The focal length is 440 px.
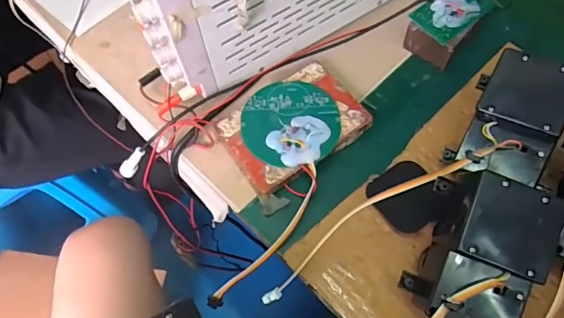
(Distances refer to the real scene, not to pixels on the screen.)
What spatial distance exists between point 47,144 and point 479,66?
0.595m

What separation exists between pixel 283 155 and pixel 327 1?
151 millimetres

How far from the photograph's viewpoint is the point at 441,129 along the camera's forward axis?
0.392m

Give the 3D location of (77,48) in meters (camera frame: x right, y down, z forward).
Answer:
(-0.211, -0.114, 0.456)

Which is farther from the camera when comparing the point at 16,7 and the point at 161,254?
the point at 161,254

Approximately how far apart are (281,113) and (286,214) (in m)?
0.090

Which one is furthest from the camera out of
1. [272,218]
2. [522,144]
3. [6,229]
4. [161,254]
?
[6,229]

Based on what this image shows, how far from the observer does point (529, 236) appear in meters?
0.284

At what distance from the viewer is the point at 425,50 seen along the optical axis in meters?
0.423

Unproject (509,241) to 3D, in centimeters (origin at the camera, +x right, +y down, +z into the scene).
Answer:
(14.6, 5.3, 28.3)

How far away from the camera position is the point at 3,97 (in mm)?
657

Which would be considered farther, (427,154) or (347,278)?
(427,154)

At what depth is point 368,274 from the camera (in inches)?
13.55

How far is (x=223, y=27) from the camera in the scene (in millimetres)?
353

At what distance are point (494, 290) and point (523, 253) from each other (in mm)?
31

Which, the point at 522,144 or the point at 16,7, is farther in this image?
the point at 16,7

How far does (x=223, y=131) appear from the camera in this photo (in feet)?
1.284

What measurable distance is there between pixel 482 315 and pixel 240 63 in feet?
0.908

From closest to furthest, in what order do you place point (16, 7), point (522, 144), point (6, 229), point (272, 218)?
point (522, 144) → point (272, 218) → point (16, 7) → point (6, 229)

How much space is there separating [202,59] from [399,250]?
0.223 meters

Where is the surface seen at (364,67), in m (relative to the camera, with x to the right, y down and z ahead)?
(0.098, -0.108, 0.522)

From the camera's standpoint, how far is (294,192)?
0.374 m

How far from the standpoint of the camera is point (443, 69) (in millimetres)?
422
